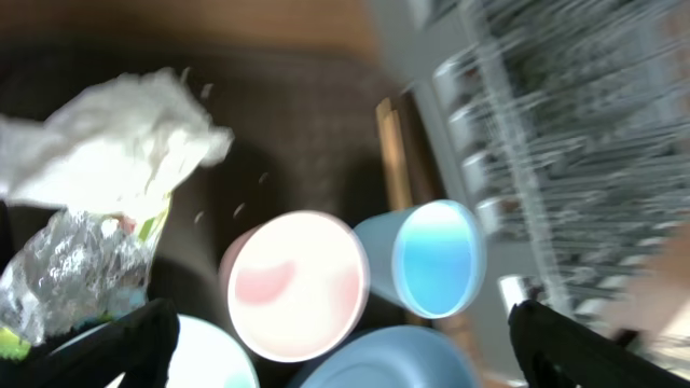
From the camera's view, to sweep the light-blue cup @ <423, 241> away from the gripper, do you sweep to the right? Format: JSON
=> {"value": "yes"}
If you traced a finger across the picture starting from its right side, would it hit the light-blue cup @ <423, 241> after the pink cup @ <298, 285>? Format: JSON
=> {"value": "no"}
